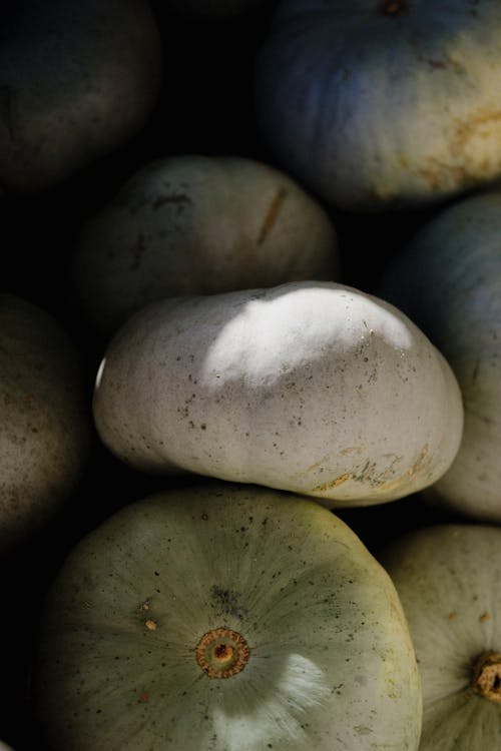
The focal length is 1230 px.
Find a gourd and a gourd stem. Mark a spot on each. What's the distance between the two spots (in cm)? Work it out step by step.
Gourd: at (283, 393), depth ≈ 79.1 cm
Gourd stem: at (221, 653), depth ≈ 80.6 cm
Offset in the image plane ≈ 17.5 cm
Depth offset = 80.6 − 79.1 = 1.5 cm
Total distance = √(offset in the image plane² + depth offset²) = √(17.5² + 1.5²) = 17.6 cm
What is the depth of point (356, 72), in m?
1.024
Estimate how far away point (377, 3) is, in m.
1.078
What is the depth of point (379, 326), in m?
0.820
